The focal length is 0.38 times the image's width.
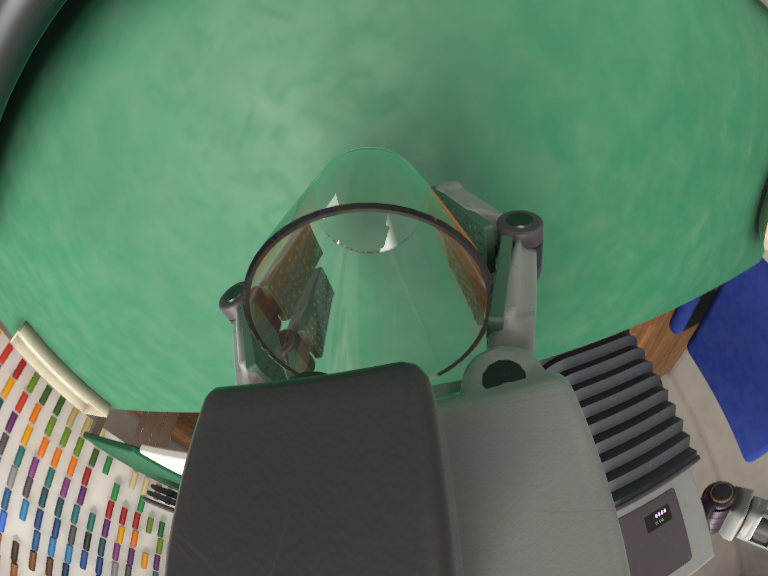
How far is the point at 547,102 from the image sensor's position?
14.2 cm

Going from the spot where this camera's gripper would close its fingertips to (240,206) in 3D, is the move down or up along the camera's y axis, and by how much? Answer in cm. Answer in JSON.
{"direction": "up", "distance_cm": 4.5}

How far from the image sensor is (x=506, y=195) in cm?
18.7

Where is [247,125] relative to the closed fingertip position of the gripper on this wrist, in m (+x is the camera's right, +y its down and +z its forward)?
(-0.085, -0.089, 0.015)

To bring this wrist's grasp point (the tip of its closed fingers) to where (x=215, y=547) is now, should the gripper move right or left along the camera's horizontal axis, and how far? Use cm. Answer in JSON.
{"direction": "left", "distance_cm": 1.6}

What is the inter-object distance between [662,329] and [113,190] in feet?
9.777

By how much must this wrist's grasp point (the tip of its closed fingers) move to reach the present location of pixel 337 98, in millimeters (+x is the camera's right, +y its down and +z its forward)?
(-27, -98, 10)

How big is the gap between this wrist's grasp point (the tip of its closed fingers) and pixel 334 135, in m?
0.088

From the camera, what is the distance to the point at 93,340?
0.286m

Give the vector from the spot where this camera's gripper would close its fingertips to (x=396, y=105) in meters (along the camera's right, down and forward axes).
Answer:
(0.008, -0.095, 0.014)

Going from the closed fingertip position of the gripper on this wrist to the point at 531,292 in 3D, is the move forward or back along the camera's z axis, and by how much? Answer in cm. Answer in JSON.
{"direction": "back", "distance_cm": 6.8}

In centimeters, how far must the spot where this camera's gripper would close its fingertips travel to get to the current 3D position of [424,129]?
9.0

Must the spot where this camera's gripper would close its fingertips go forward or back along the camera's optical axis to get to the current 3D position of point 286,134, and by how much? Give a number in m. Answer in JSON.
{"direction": "forward", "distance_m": 0.022}

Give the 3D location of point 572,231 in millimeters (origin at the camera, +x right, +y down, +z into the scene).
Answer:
(158, -47, 205)

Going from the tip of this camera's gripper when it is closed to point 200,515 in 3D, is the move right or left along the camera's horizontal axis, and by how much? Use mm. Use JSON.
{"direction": "left", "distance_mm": 19}

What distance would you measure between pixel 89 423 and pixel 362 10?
3082 mm

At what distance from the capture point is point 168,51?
4.18 inches

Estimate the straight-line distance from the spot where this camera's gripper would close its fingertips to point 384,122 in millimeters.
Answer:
88

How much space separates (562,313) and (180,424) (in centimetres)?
348.4

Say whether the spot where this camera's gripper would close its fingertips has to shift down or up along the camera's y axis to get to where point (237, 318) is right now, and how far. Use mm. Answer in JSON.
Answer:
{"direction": "down", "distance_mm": 24}
